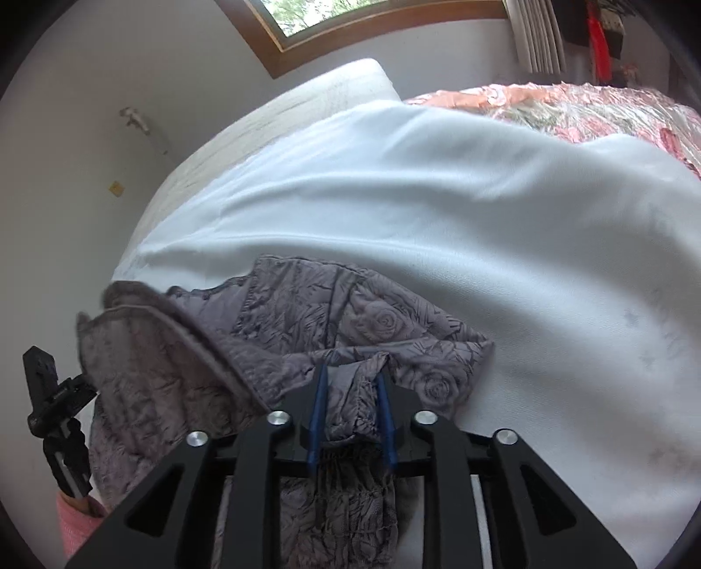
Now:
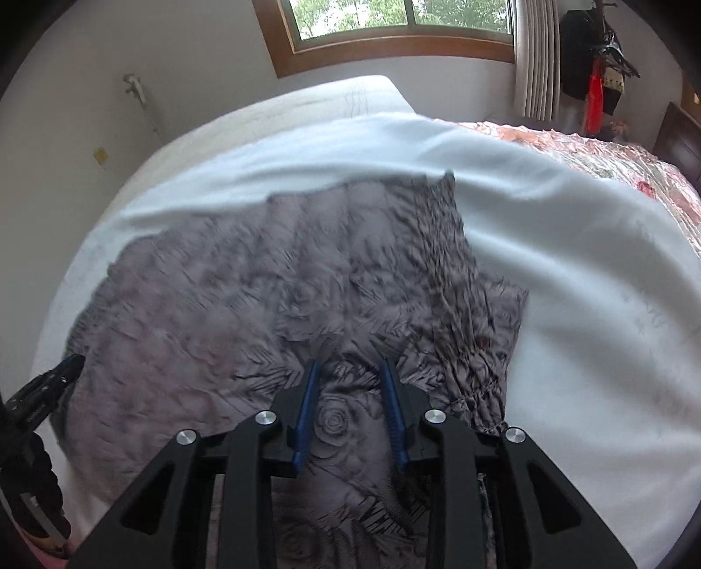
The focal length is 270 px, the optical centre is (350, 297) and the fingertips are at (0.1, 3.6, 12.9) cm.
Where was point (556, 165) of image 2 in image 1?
[536, 139]
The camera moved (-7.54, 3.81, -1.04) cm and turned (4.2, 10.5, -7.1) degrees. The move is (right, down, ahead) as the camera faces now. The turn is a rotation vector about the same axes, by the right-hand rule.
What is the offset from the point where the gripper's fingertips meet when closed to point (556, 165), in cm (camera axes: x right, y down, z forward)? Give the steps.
Match in image 1: (536, 139)
Lens distortion: too large to triangulate
Estimated depth: about 17.9 cm
Right of the camera: about 19.9 cm
Down from the camera: about -12.8 cm
Offset = (right, down, depth) - fingertips = (19.9, -12.8, 17.9) - (0.1, 3.6, 12.9) = (19.8, -16.4, 5.0) cm
Between the fingers? no
